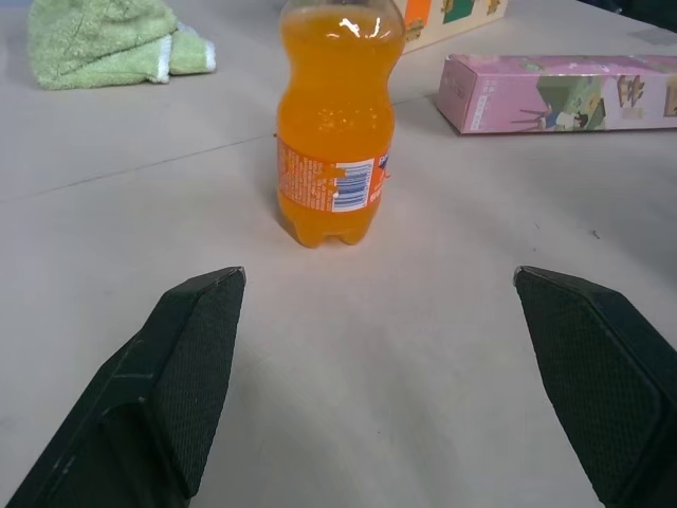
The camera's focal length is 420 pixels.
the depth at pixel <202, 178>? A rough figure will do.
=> Around 27 centimetres
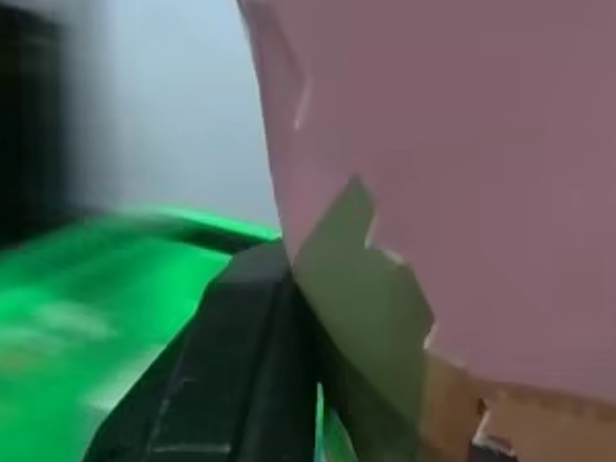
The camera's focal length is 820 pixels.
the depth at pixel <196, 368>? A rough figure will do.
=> Around 7 centimetres
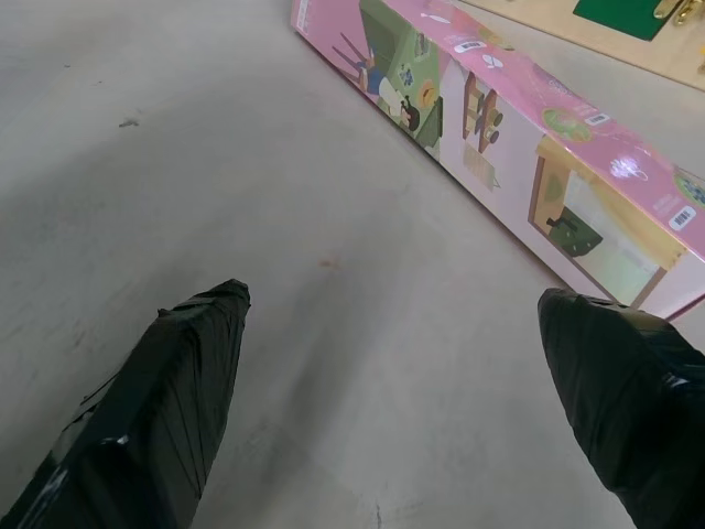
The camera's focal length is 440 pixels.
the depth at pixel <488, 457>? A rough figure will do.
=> Around 13 centimetres
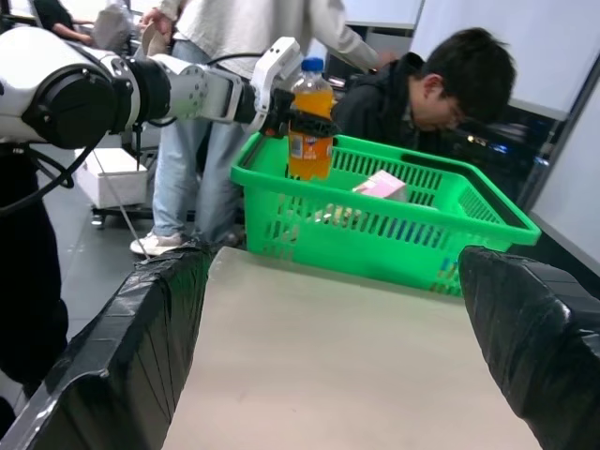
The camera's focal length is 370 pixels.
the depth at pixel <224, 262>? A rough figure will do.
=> Around 52 centimetres
